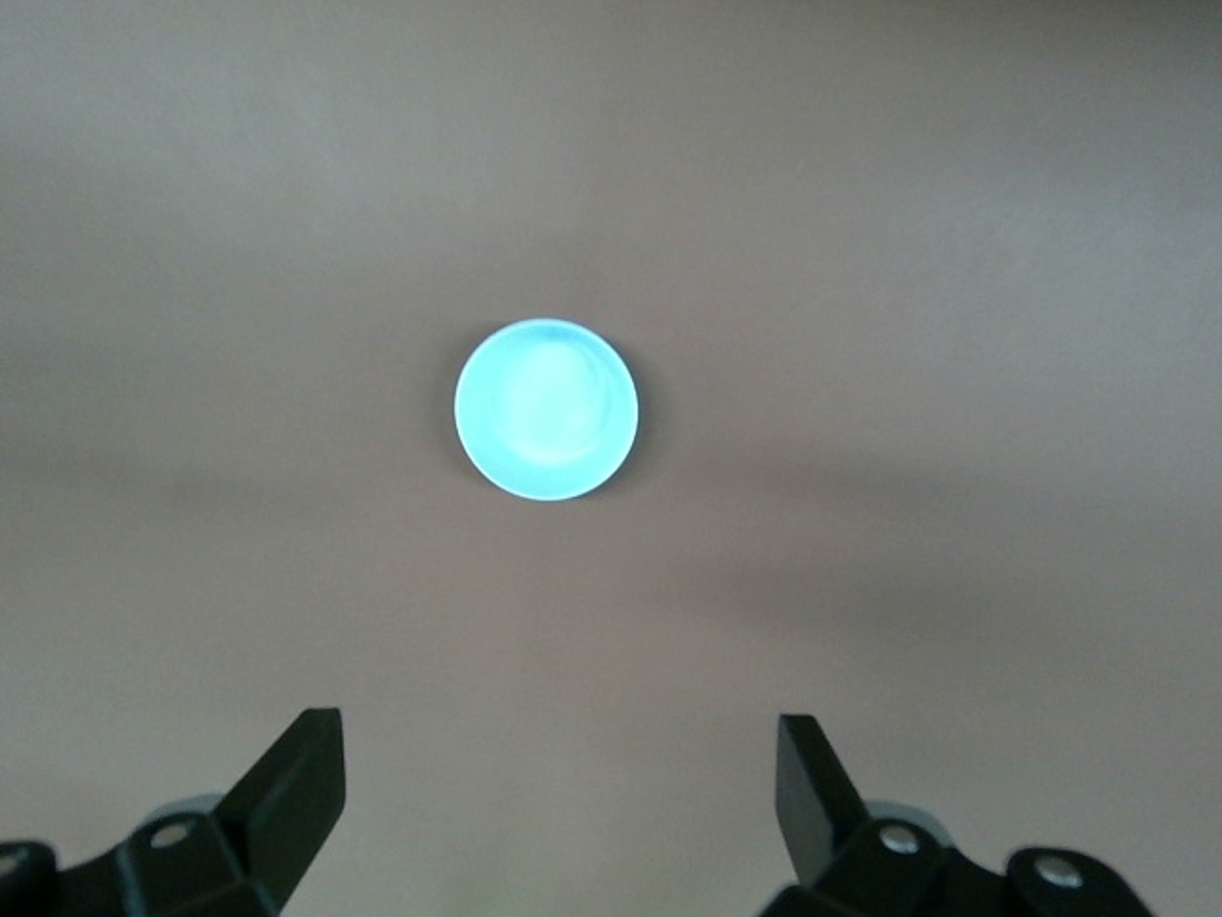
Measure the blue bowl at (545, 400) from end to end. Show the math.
Real span ≈ 12.1 cm
Edge pixels: (455, 409), (636, 409)
Span in pixels = 636 - 455 = 181 px
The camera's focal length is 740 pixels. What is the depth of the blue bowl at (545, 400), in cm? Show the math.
Distance from the camera = focal length × real span / span in pixels = 740 × 12.1 / 181 = 49.5 cm
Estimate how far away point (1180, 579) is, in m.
0.554
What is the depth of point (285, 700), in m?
0.581
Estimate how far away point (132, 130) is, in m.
0.481
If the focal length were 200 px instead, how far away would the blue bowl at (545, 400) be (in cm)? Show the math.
Distance from the camera = focal length × real span / span in pixels = 200 × 12.1 / 181 = 13.4 cm
